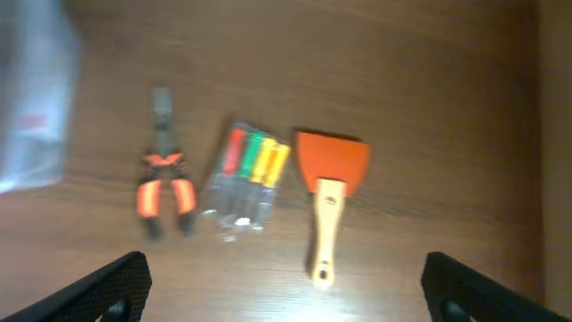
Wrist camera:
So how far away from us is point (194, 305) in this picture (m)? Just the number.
0.317
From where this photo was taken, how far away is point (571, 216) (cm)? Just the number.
44.5
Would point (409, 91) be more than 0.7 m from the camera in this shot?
no
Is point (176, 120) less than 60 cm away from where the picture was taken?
yes
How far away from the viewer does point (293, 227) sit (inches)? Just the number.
14.0
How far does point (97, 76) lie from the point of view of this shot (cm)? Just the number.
31.4
